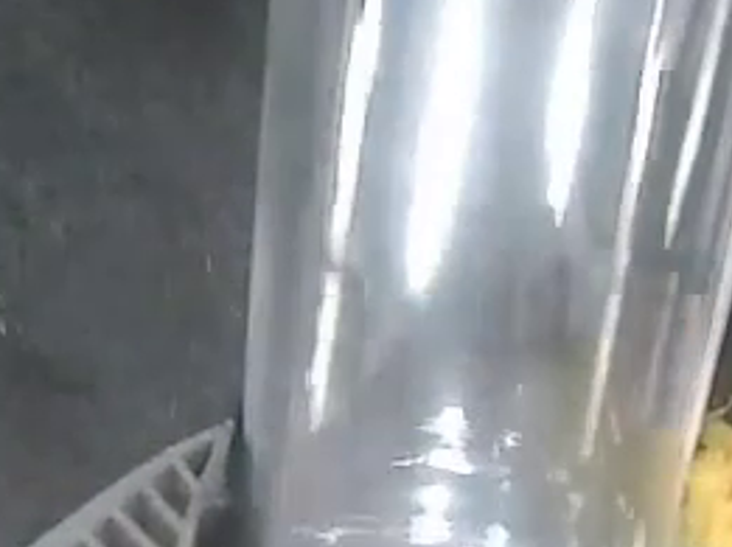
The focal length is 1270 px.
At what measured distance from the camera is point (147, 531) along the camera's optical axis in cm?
11.5

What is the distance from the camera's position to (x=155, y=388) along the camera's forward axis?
179mm

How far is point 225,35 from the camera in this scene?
158 mm

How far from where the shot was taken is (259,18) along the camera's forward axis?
0.157 metres

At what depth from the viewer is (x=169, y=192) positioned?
6.59 inches

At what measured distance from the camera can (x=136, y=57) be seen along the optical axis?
160 mm

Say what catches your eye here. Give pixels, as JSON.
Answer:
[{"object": "clear bottle", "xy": [514, 158]}]

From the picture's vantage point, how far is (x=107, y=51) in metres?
0.160

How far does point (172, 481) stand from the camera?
12.2 centimetres

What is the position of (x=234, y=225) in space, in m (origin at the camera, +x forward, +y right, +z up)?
(0.169, -0.017, 0.006)

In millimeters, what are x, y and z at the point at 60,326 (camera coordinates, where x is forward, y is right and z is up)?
(176, -42, -7)
